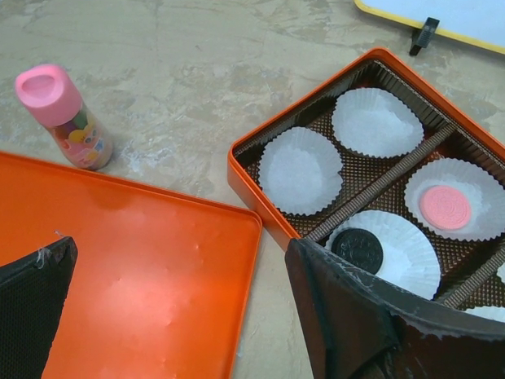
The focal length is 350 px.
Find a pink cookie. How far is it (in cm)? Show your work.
Pixel: (445, 207)
Opposite edges: (419, 207), (471, 207)
Apparent size = 471 - 419 = 52 px
Physical size ≈ 4.8 cm
Depth = focal length · physical size / apparent size = 350 · 4.8 / 52 = 32.3 cm
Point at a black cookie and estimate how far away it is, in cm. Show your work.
Pixel: (358, 248)
Opposite edges: (338, 234), (382, 260)
Apparent size = √((382 - 338)² + (260 - 234)²) = 51 px
Physical size ≈ 4.5 cm
Depth = focal length · physical size / apparent size = 350 · 4.5 / 51 = 30.9 cm
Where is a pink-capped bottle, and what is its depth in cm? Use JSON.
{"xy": [64, 118], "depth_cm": 28.6}
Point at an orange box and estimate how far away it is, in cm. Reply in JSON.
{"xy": [252, 202], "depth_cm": 32.4}
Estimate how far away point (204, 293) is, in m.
0.324
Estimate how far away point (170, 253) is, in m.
0.338
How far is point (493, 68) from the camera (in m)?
0.401
